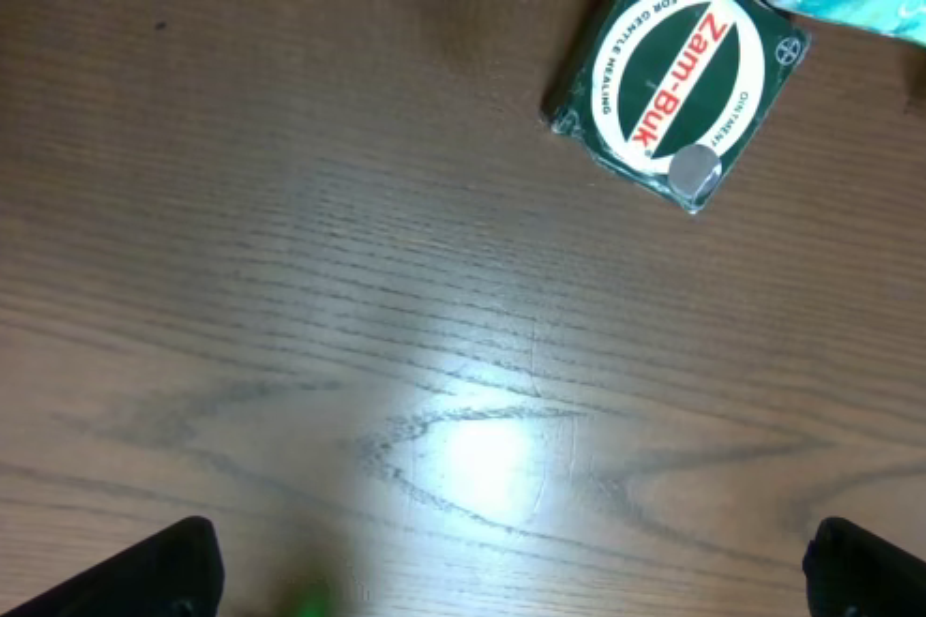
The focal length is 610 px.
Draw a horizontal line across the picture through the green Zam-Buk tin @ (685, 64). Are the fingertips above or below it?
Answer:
below
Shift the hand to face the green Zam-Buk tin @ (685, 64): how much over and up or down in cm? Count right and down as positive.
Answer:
(5.5, -6.6)
